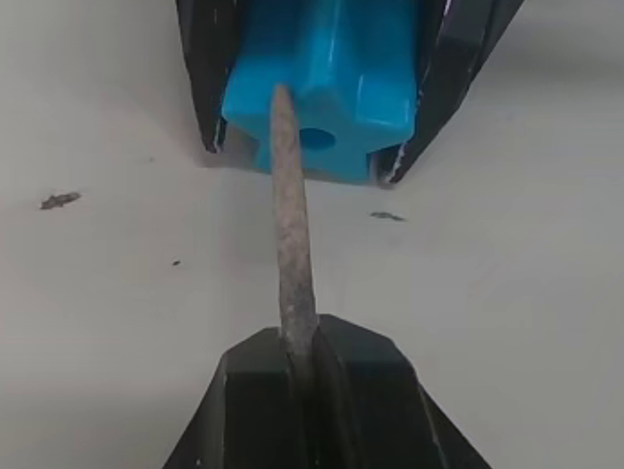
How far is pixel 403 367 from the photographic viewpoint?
74 mm

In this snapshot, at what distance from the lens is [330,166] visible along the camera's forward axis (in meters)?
0.134

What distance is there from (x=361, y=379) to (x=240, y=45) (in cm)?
7.2

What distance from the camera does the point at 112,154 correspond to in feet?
0.445

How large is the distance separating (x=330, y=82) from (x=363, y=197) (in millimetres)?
28

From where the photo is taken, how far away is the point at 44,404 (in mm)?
113

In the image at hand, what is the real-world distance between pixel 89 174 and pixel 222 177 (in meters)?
0.026

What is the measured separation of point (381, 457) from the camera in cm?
6.4

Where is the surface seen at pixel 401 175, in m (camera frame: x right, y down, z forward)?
(0.016, -0.011, 0.136)

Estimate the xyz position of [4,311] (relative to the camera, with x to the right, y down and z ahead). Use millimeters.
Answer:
(-54, 13, 120)

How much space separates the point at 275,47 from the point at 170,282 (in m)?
0.044

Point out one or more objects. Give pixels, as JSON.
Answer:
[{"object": "lace", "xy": [287, 220]}]

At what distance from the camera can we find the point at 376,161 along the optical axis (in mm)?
137

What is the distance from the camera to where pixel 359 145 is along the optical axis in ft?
0.408

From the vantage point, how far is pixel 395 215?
0.135 m

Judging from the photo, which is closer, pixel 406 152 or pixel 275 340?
pixel 275 340

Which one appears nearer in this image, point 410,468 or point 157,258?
point 410,468

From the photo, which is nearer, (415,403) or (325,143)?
(415,403)
